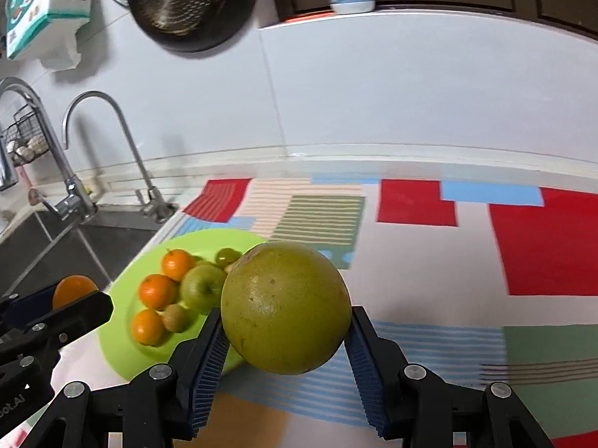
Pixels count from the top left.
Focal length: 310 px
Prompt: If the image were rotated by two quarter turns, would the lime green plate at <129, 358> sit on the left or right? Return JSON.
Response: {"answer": "right"}

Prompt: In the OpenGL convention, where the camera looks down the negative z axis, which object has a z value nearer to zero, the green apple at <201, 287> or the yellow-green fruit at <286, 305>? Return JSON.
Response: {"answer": "the yellow-green fruit"}

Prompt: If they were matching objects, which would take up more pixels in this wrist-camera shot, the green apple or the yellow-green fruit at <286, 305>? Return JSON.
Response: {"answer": "the yellow-green fruit"}

